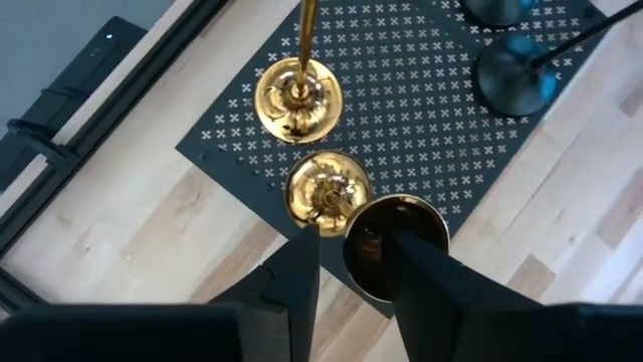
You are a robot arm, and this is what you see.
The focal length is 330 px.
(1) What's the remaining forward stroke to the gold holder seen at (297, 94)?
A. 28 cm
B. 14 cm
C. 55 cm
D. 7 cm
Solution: B.
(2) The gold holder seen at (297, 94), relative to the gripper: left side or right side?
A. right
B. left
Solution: B.
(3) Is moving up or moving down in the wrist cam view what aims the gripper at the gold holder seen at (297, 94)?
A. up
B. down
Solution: A.
